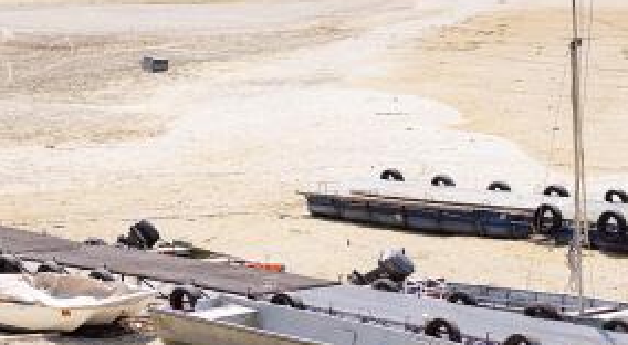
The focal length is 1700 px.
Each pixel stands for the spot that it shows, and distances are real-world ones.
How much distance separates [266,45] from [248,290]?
3905 centimetres

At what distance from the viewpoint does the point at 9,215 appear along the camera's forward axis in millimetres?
35599

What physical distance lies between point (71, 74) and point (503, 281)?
1183 inches

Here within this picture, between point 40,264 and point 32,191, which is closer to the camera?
point 40,264

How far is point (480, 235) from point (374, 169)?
266 inches

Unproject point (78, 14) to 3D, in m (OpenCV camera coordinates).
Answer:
(-10.92, -7.34, 79.16)

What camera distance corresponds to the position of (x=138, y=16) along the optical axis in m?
77.7

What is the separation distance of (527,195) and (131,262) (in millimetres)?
9133

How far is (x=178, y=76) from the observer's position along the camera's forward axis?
55753mm

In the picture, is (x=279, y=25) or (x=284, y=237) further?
(x=279, y=25)

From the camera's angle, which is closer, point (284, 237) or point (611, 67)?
point (284, 237)

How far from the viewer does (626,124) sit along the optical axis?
142 ft

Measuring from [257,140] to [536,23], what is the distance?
27601mm

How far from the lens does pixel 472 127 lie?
145 ft

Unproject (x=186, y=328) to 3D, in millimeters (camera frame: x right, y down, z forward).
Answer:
(-1804, 2214, 24255)

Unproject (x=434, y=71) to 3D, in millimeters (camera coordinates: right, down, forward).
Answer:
(3913, -3267, 54997)

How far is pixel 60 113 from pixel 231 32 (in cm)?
2214

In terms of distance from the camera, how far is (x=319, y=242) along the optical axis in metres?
33.0

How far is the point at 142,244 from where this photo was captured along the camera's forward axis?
101 feet

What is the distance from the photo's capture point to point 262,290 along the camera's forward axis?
1027 inches

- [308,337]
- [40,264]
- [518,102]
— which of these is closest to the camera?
[308,337]

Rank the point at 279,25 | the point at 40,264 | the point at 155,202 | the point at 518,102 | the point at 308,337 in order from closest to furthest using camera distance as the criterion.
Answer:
1. the point at 308,337
2. the point at 40,264
3. the point at 155,202
4. the point at 518,102
5. the point at 279,25

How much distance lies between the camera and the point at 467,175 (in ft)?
126
